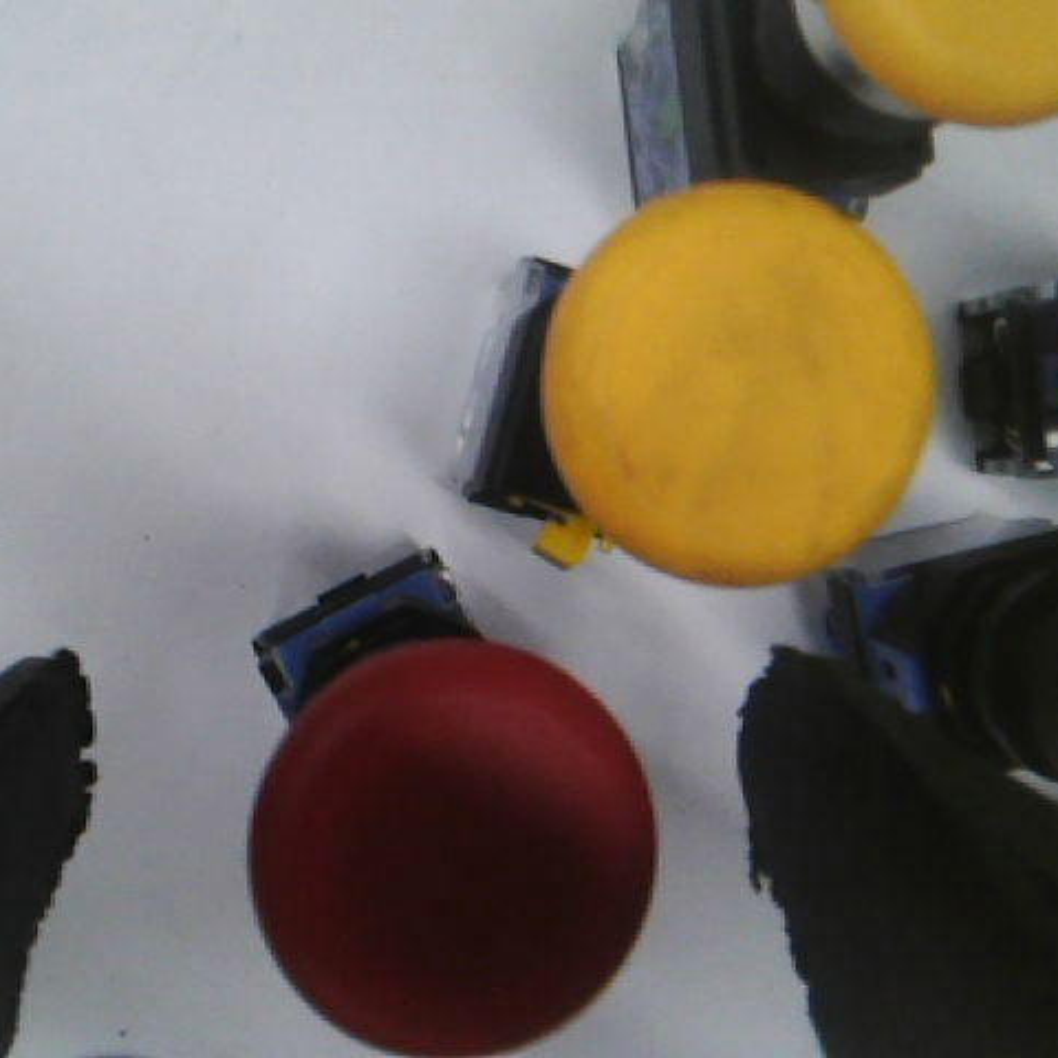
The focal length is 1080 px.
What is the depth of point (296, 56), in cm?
17.3
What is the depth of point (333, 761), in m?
0.099
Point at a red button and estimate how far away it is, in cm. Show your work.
Location: (452, 836)
Endpoints: (252, 847), (655, 847)
Size in the image = 655 - 252 = 403 px
True size: about 3.8 cm
Distance from the camera = focal length * true size / size in the image = 1080 * 3.8 / 403 = 10.2 cm
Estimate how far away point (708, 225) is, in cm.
10.3
